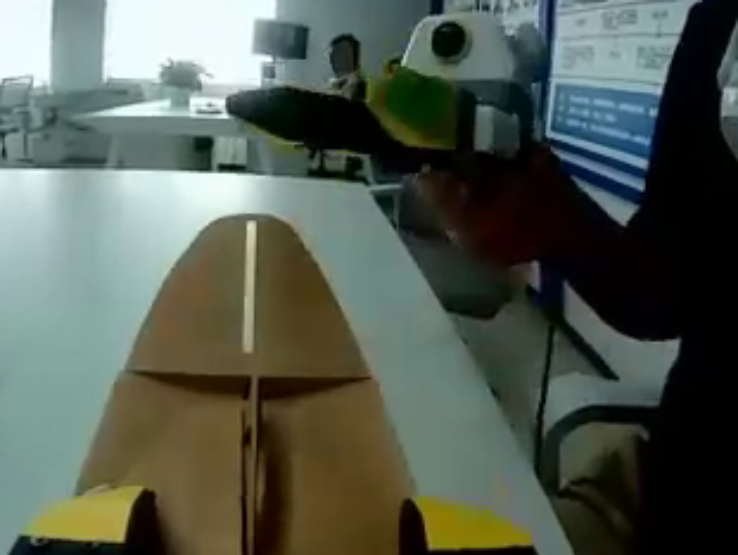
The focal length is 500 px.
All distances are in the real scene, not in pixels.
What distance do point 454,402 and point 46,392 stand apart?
0.855 ft

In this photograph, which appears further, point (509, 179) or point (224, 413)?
point (509, 179)

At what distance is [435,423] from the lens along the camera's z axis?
29.7 cm

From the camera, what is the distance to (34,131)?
355.6cm

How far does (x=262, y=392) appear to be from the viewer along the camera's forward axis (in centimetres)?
14.4

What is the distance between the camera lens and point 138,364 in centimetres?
15.0

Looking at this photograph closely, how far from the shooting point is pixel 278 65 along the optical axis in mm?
3951

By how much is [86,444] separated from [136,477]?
145mm

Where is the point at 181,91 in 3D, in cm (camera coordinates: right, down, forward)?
(-115.7, -120.1, 287.6)

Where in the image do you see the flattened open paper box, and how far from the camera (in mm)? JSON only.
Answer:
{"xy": [240, 468], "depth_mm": 120}

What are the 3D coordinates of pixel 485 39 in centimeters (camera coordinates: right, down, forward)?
(7.1, -13.2, 25.5)

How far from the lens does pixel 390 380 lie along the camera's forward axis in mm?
336

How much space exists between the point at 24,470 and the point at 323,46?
4.26 meters

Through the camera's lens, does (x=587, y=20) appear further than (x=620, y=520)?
Yes

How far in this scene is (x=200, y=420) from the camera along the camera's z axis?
0.13 meters

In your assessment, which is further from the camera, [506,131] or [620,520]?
[620,520]

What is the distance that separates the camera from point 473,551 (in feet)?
0.29

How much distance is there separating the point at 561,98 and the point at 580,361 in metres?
1.10
